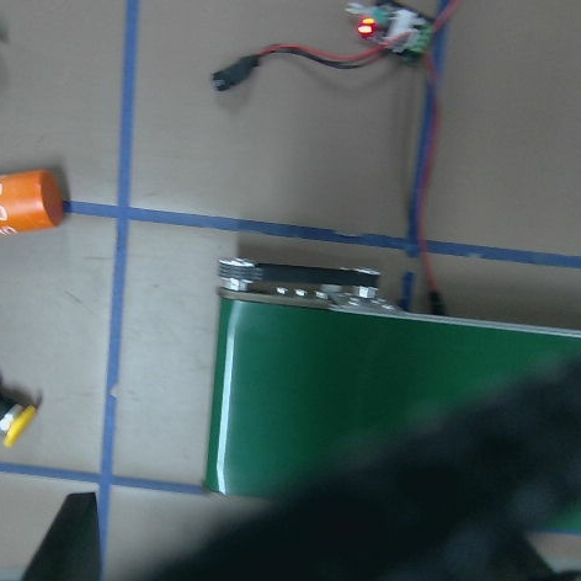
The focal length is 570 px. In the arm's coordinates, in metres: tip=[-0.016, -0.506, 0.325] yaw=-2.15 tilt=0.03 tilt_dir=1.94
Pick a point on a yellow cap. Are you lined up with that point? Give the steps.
Yellow cap: at (19, 425)
Spot straight below the gripper: (249, 328)
Gap right in the image ≈ -0.195 m
Gap up in the image ≈ -0.091 m
Image right, in the arm's axes = (cos(yaw), sin(yaw)) = (cos(-2.15), sin(-2.15)) = (-0.547, -0.837)
Image up, in the arm's axes = (-sin(yaw), cos(yaw)) = (0.837, -0.547)
Move = gap right × image right + gap up × image up = -0.195 × (-0.547, -0.837) + (-0.091) × (0.837, -0.547) = (0.030, 0.213) m
Goal = tip + move = (-0.016, -0.506) + (0.030, 0.213) = (0.014, -0.293) m
Distance to move = √(0.030² + 0.213²) = 0.215 m
Lined up (within 0.02 m)? 0.215 ≥ 0.02, so no
